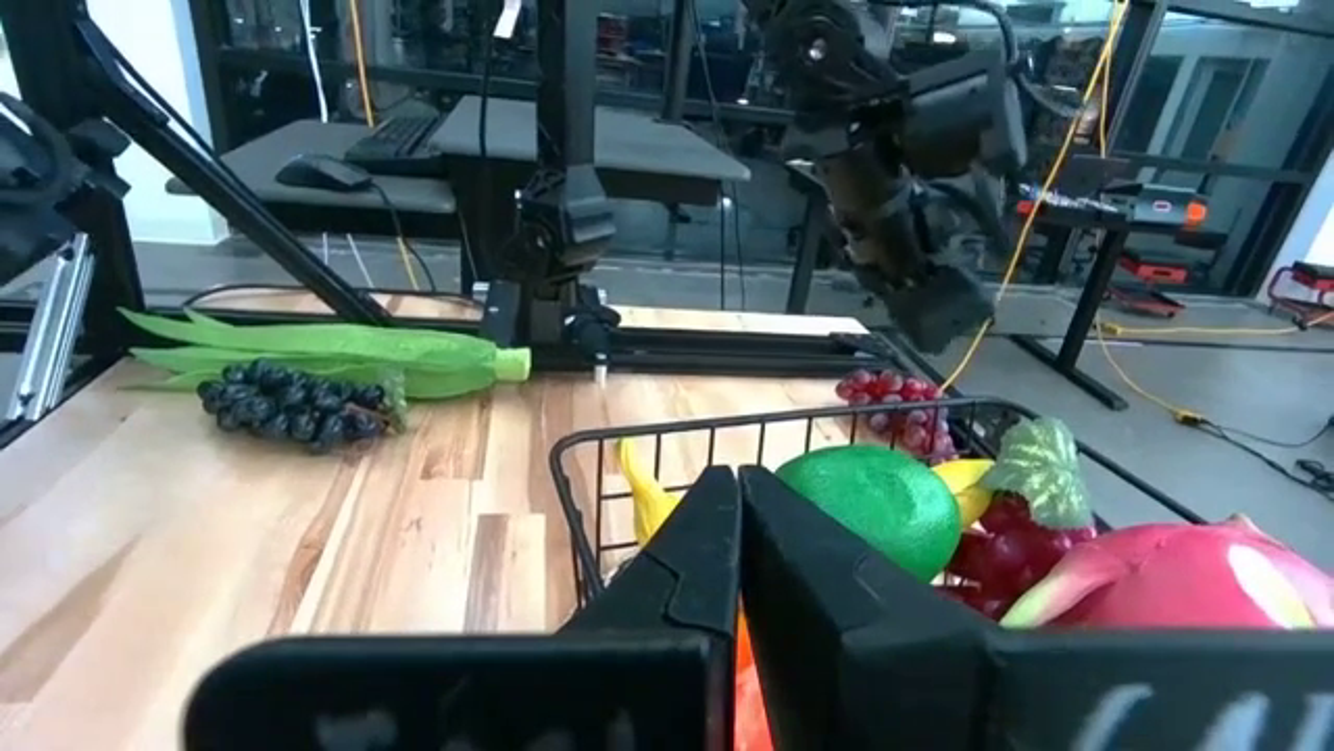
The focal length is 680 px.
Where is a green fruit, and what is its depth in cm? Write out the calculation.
Location: (882, 493)
Endpoints: (821, 449), (956, 548)
Apparent span = √((956 − 821)² + (548 − 449)²) = 167 px
True span ≈ 6.4 cm
Depth = focal length × true span ÷ apparent span = 680 × 6.4 ÷ 167 = 26.1 cm
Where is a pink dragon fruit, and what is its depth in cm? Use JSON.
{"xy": [1159, 574], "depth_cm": 23.5}
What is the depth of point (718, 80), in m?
3.460
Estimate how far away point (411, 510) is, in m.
0.440
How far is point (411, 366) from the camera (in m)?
0.533
